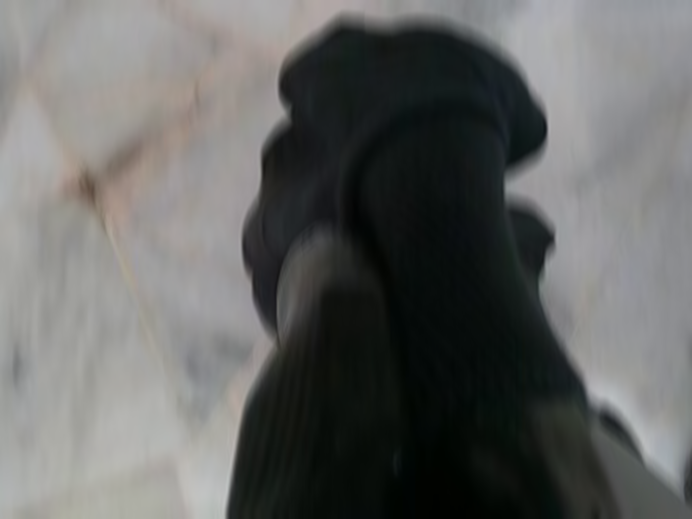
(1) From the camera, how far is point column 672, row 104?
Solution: Approximately 25.1 inches
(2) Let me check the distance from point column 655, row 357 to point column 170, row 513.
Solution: Approximately 20.7 inches
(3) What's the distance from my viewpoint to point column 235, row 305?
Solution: Approximately 26.8 inches
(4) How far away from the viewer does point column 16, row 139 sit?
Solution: Approximately 27.6 inches
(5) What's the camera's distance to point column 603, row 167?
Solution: Approximately 25.4 inches
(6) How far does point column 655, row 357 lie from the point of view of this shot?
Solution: Approximately 25.3 inches
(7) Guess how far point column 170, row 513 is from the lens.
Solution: Approximately 27.4 inches
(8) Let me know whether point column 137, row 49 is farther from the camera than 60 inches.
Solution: No
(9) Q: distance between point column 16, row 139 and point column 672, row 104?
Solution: Approximately 27.7 inches
